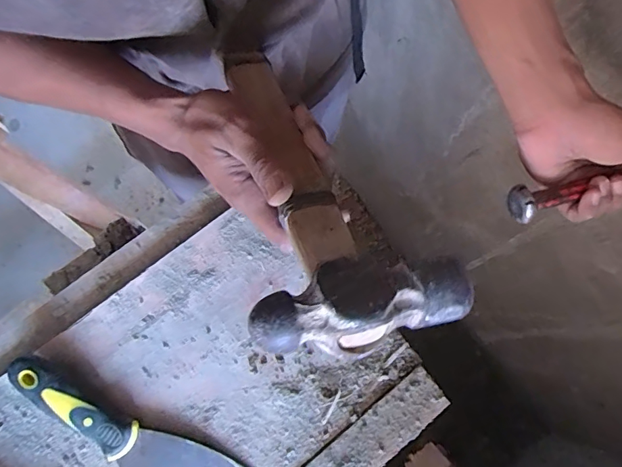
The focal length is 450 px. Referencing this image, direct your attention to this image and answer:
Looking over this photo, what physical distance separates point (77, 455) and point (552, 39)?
0.472 metres

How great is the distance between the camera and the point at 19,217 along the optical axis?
1.321 metres

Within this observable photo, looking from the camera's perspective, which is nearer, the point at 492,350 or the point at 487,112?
the point at 487,112

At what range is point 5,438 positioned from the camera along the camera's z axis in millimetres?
354

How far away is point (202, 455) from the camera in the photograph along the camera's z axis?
0.351 m

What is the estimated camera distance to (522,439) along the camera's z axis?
116.8 centimetres

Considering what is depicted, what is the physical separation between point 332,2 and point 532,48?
260 mm

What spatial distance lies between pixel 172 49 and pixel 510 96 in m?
0.287

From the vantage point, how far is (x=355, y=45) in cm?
58.9

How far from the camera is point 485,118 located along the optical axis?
2.091 ft

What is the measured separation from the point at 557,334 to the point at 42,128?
1550 mm

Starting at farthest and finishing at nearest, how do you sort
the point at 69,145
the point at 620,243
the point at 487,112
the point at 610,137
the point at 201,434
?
1. the point at 69,145
2. the point at 487,112
3. the point at 620,243
4. the point at 201,434
5. the point at 610,137

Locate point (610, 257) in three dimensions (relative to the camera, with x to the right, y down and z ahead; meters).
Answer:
(0.401, 0.032, 0.594)

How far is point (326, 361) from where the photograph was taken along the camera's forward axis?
14.69 inches

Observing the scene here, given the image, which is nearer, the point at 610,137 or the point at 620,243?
the point at 610,137

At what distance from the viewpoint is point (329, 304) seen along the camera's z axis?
7.93 inches

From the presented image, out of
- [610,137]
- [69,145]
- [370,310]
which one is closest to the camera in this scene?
[370,310]

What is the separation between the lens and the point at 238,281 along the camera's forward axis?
1.266ft

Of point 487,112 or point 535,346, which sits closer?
point 487,112

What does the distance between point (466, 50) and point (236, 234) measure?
41.1 centimetres

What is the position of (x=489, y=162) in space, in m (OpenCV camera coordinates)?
(0.276, -0.110, 0.690)

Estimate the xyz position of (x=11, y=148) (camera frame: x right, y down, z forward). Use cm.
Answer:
(-50.7, -14.4, 77.8)

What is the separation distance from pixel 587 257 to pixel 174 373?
0.582 meters
